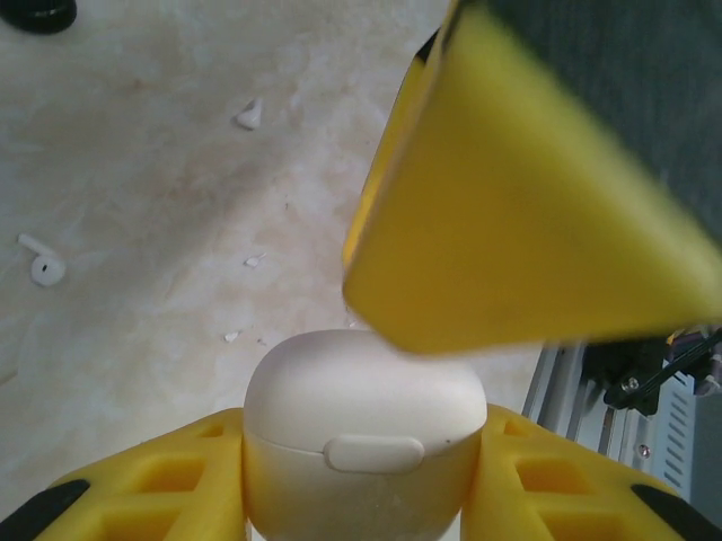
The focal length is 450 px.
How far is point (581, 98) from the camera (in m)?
0.035
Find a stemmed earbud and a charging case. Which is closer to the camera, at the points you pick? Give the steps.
Stemmed earbud: pixel (43, 266), depth ≈ 23.9 cm
Charging case: pixel (363, 445), depth ≈ 7.1 cm
Comparison: 7.1 < 23.9
Answer: charging case
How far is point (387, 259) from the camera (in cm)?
5.4
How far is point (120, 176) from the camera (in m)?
0.277
